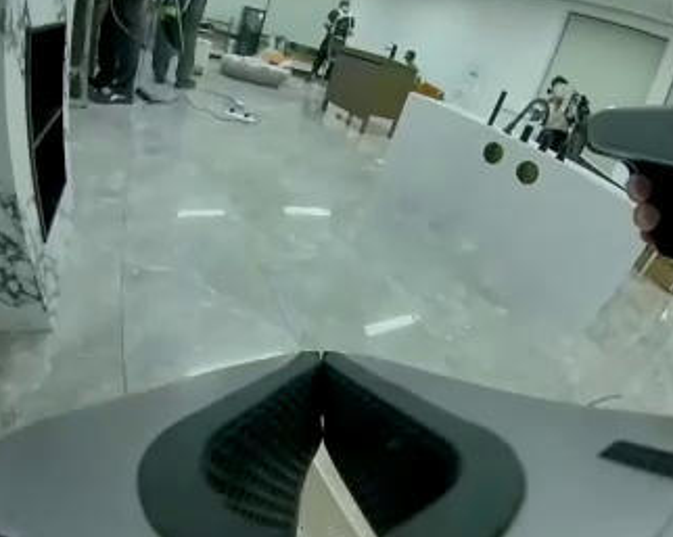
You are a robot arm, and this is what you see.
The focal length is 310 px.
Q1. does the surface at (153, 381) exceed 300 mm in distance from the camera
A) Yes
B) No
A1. A)

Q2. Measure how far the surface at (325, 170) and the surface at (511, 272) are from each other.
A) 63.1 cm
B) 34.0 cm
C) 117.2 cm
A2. C)

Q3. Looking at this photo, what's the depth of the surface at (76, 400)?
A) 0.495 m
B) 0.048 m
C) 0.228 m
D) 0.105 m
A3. A)

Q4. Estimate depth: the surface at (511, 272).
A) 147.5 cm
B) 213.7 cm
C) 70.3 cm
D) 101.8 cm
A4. A)

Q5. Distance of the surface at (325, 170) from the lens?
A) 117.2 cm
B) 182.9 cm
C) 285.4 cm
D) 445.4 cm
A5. B)

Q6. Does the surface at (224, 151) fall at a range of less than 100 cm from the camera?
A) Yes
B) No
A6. B)

